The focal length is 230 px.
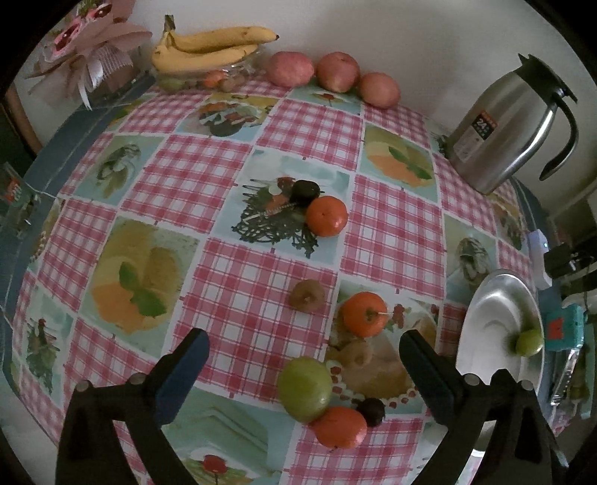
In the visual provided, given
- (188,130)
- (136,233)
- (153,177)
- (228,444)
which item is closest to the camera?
(228,444)

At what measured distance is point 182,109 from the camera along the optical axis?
0.827 ft

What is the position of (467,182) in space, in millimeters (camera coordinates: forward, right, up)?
(289, 272, 133)

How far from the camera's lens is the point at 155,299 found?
0.560 feet

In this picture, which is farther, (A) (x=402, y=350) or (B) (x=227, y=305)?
(B) (x=227, y=305)

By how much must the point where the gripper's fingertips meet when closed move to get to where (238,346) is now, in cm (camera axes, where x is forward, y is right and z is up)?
(4.0, -5.1, -3.3)

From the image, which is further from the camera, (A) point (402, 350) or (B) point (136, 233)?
(B) point (136, 233)

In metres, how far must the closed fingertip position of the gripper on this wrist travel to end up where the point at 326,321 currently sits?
0.063

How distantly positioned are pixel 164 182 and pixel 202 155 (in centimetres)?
5.5

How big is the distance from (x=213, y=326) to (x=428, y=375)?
15.8 centimetres

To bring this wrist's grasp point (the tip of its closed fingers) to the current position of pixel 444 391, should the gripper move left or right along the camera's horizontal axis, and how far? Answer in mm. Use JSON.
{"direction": "right", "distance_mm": 52}

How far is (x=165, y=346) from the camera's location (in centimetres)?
15.9

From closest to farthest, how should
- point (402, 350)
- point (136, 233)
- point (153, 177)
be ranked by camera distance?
point (402, 350) < point (136, 233) < point (153, 177)

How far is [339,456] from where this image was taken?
145 millimetres

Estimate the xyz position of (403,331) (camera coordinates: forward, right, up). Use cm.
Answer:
(19.4, 9.5, -6.5)

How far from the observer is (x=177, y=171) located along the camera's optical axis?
216mm

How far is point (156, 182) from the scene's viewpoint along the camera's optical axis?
8.21 inches

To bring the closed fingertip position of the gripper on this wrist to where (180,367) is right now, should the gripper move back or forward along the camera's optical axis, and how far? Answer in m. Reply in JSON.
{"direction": "back", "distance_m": 0.056}

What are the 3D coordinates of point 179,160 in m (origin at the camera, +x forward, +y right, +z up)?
(0.222, -0.144, 0.119)

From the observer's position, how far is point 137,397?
0.173 ft

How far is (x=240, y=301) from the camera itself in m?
0.184

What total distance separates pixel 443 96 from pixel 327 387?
19.88 inches

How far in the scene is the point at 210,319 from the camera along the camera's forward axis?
0.572 ft

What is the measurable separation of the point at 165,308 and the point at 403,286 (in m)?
0.222

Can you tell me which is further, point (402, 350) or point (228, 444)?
point (228, 444)

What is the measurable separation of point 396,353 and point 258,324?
12.6cm

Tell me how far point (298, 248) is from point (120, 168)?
0.841ft
